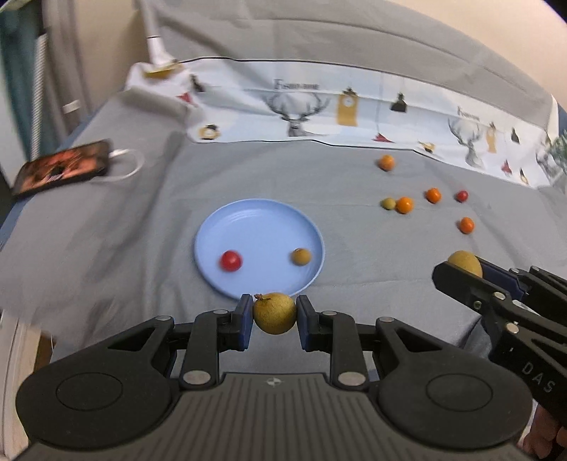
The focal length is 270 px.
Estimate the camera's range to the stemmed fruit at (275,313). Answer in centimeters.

13 centimeters

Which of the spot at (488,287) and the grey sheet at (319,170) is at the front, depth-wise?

The spot at (488,287)

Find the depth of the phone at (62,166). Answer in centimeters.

26 centimeters

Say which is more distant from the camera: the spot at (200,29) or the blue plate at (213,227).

The spot at (200,29)

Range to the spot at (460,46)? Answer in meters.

0.53 meters

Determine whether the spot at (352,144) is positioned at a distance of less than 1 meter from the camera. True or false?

True

